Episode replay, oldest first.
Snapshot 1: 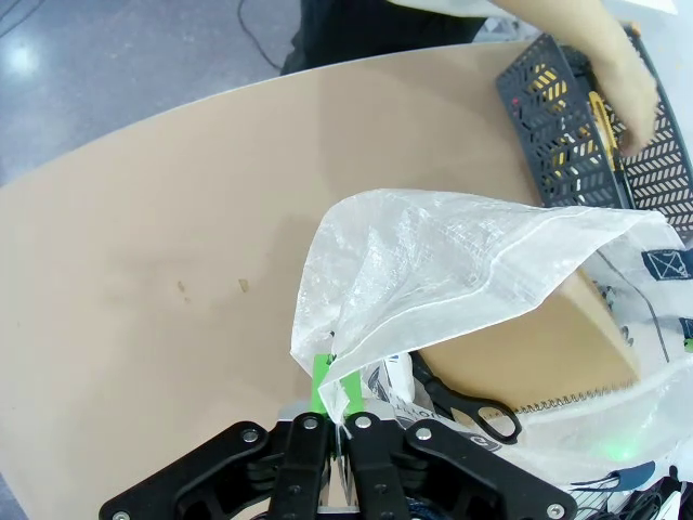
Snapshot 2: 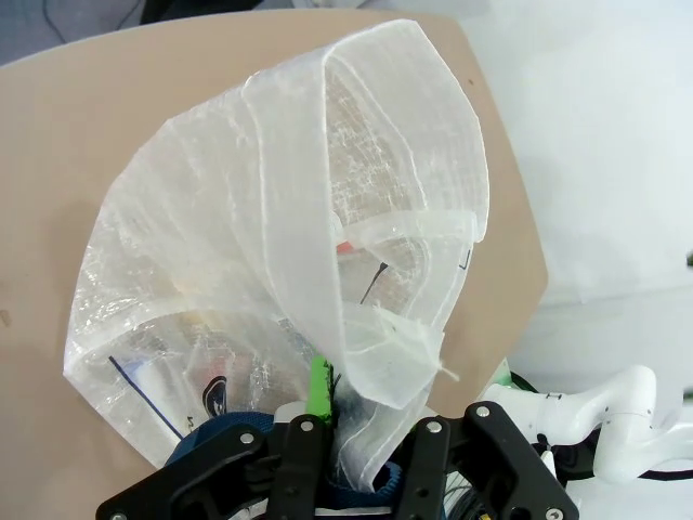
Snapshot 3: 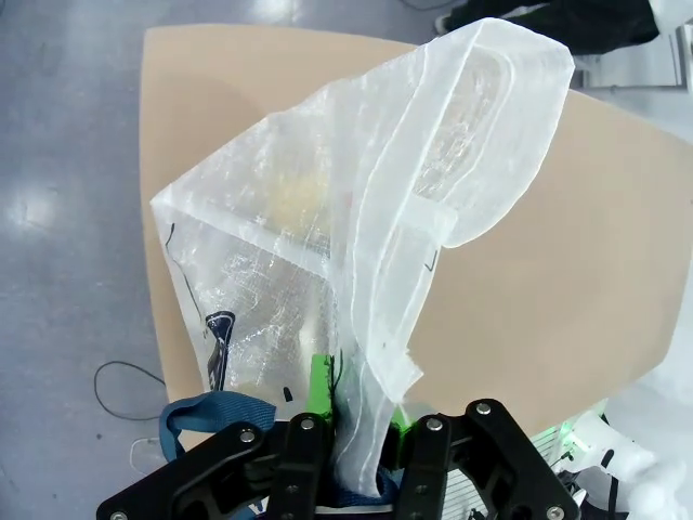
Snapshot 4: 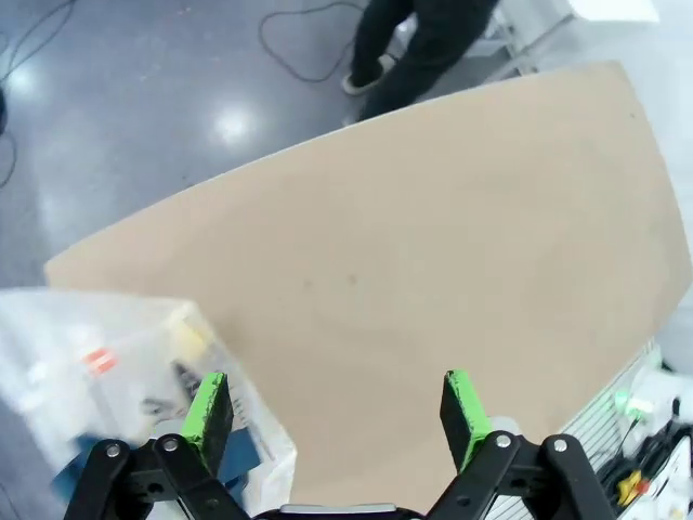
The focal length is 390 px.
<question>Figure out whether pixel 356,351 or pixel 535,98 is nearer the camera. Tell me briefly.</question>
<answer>Pixel 356,351 sits closer.</answer>
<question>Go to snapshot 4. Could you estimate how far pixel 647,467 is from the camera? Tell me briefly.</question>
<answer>Looks like 832 millimetres.</answer>
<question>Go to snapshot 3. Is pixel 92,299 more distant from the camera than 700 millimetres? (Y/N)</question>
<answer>Y.</answer>
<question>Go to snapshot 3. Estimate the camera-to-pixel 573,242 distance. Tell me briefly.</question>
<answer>I'd estimate 555 millimetres.</answer>
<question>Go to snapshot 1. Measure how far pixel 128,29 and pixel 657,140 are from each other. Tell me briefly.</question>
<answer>Just about 1602 millimetres.</answer>
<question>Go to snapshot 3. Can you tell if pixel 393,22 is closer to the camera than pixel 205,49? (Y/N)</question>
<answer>N.</answer>
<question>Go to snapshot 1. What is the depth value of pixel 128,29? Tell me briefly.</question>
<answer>Roughly 1064 millimetres from the viewpoint.</answer>
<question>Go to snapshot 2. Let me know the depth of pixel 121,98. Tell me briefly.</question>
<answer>Somewhere near 268 millimetres.</answer>
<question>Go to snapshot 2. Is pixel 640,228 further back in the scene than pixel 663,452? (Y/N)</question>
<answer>Y.</answer>
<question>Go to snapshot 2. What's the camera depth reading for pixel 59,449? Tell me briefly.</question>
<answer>Approximately 213 millimetres.</answer>
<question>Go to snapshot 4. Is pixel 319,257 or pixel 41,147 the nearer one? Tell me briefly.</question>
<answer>Pixel 319,257 is closest.</answer>
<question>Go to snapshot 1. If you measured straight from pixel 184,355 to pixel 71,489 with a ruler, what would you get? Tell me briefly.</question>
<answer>Looks like 216 millimetres.</answer>
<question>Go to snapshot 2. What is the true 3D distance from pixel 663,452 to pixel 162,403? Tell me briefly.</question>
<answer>roughly 794 millimetres</answer>
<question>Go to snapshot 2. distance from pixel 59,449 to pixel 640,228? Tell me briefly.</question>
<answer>~1494 millimetres</answer>
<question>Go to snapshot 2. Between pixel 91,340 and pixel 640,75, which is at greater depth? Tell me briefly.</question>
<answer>The farther one is pixel 640,75.</answer>
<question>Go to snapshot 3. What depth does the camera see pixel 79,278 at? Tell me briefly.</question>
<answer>It's about 1006 millimetres away.</answer>
